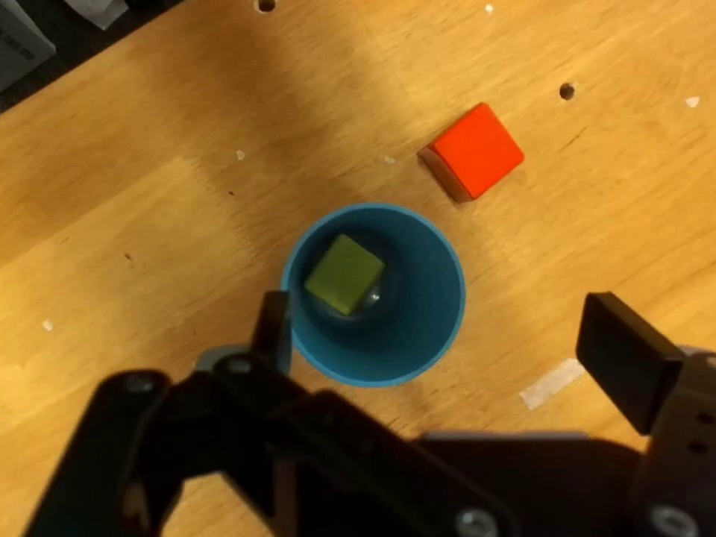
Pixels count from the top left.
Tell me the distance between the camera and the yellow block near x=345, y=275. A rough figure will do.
Around 291 millimetres

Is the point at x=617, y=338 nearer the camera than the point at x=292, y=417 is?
No

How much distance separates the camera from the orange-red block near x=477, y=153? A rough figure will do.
Around 304 millimetres

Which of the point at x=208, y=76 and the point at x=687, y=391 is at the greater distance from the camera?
The point at x=208, y=76

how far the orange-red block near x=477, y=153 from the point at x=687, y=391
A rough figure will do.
Around 220 millimetres

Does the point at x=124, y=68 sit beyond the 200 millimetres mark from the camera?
Yes

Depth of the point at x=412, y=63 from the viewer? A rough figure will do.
Around 332 millimetres

